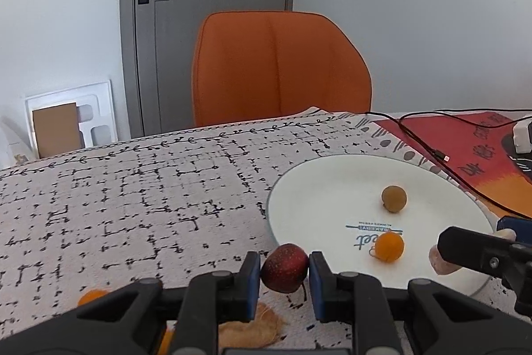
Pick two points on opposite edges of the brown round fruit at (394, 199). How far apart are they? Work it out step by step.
Actual span ≈ 2.8 cm
Opposite edges: (394, 185), (394, 213)
Span in the image = 213 − 185 = 28 px
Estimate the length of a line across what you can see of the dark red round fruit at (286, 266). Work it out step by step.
Actual span ≈ 2.2 cm
Opposite edges: (273, 290), (297, 246)
Span in the image = √((297 − 273)² + (290 − 246)²) = 50 px
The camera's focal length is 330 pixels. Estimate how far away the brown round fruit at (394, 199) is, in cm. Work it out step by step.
Depth = focal length × actual span / span in the image = 330 × 2.8 / 28 = 33.0 cm
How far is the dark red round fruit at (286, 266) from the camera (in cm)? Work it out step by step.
Depth = focal length × actual span / span in the image = 330 × 2.2 / 50 = 14.5 cm
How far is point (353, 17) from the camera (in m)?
1.216
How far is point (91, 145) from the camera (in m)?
1.452
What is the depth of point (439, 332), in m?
0.064
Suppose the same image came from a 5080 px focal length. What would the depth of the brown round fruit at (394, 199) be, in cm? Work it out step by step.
Depth = focal length × actual span / span in the image = 5080 × 2.8 / 28 = 508.0 cm
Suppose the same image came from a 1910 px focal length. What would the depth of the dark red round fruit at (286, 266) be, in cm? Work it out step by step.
Depth = focal length × actual span / span in the image = 1910 × 2.2 / 50 = 84.0 cm
